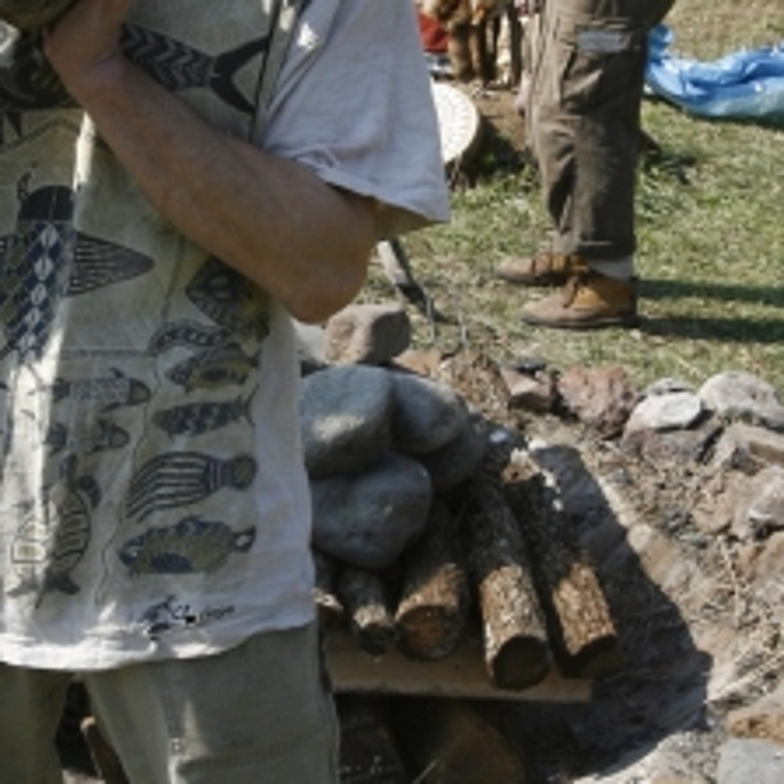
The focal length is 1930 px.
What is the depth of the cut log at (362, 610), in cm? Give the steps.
Endpoints: (356, 567), (375, 654)
True size ≈ 16.2 cm
Size in pixels = √((375 − 356)² + (654 − 567)²) = 89 px
Depth = focal length × true size / size in pixels = 1930 × 16.2 / 89 = 351.3 cm
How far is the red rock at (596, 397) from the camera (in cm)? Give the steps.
Endpoints: (557, 399), (638, 399)
True size ≈ 20.4 cm
Size in pixels = 638 − 557 = 81 px
Depth = focal length × true size / size in pixels = 1930 × 20.4 / 81 = 486.1 cm
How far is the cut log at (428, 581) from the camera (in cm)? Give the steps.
Endpoints: (444, 502), (418, 660)
True size ≈ 29.2 cm
Size in pixels = √((444 − 418)² + (660 − 502)²) = 160 px
Depth = focal length × true size / size in pixels = 1930 × 29.2 / 160 = 352.2 cm
